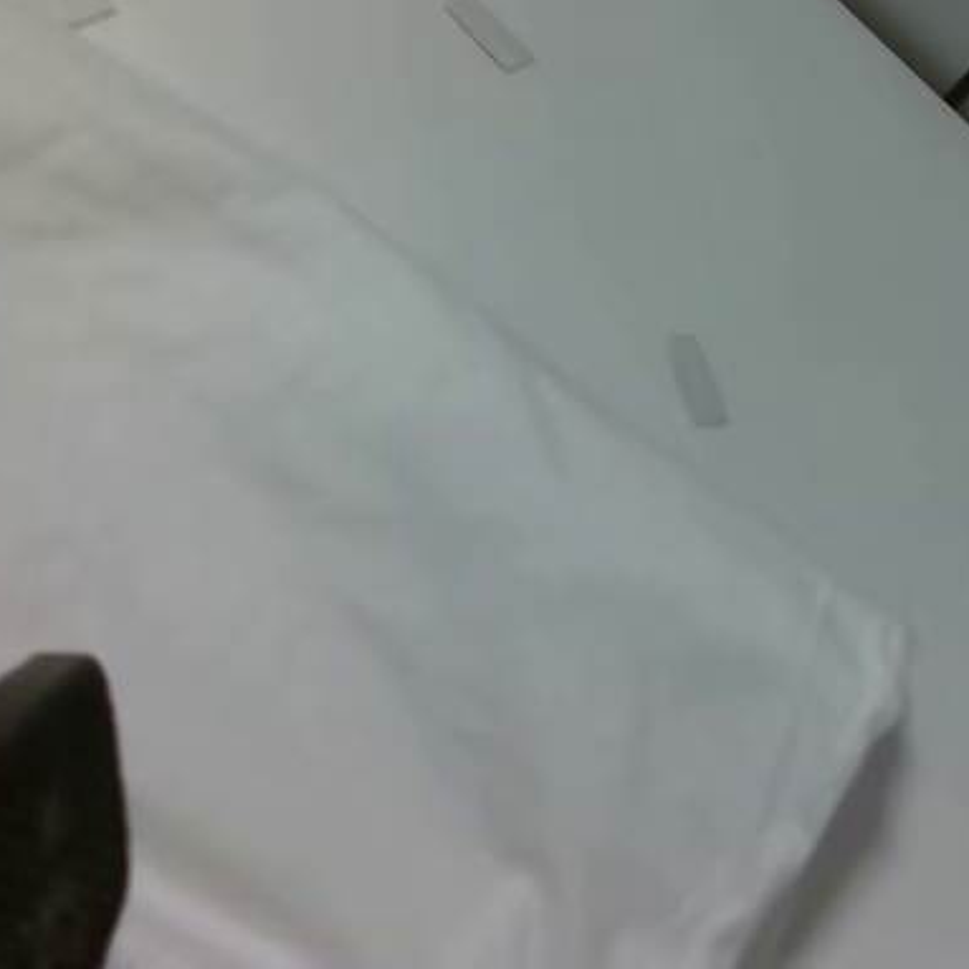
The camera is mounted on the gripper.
Comparing the shirt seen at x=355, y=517 with the paper strip, the fingertips are nearer to the shirt.
